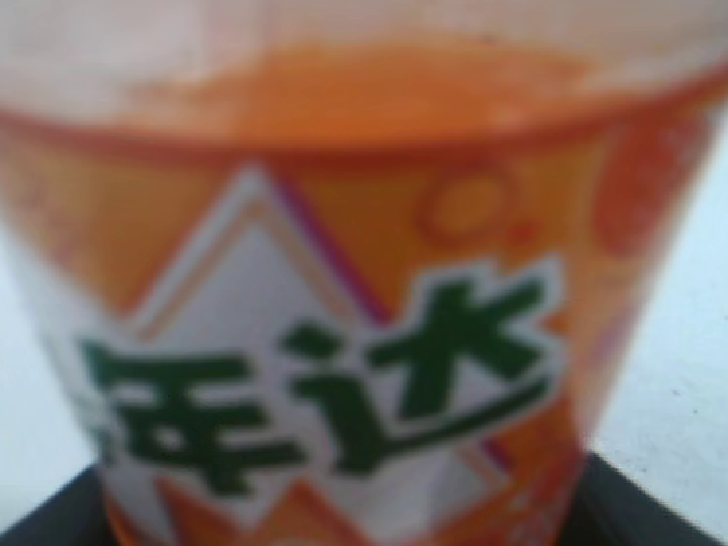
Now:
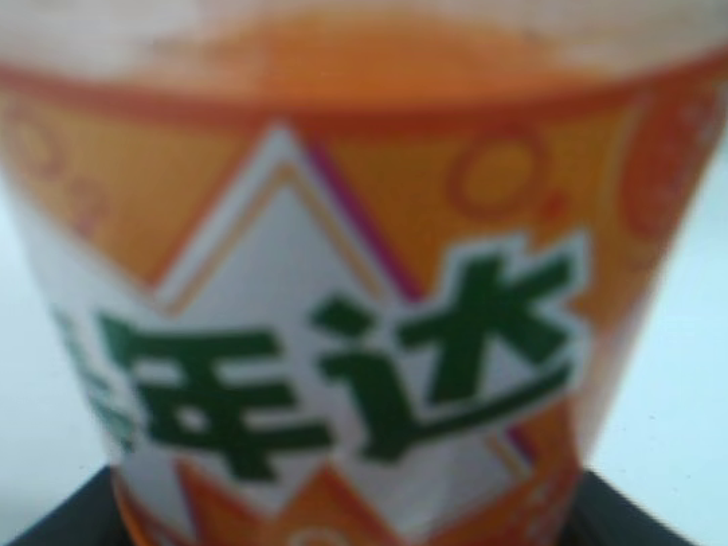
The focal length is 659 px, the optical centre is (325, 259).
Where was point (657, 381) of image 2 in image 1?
out of view
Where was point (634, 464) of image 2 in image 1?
out of view
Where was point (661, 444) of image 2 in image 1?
out of view
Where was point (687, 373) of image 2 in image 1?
out of view
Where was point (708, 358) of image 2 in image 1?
out of view
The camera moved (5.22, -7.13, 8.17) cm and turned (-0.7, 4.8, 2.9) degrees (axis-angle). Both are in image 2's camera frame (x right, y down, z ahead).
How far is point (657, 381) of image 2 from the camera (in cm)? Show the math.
In image 1: out of view, so can't triangulate
Depth ≈ 21.1 cm
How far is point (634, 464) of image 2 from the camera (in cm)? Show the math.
In image 1: out of view, so can't triangulate
Depth ≈ 19.0 cm
